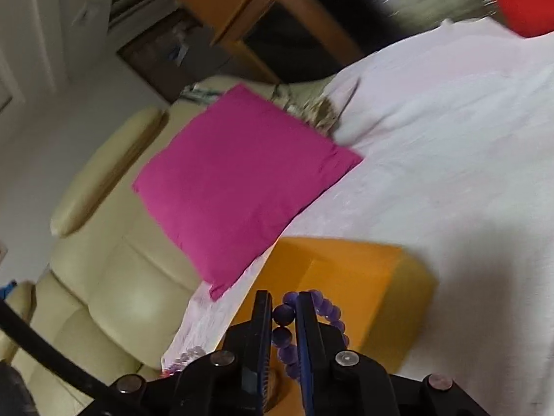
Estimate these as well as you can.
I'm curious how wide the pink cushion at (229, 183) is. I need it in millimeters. about 359 millimeters
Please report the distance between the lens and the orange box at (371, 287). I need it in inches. about 11.7 inches
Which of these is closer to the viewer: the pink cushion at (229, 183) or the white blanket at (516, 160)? the white blanket
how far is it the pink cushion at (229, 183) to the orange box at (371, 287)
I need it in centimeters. about 35.7 centimeters
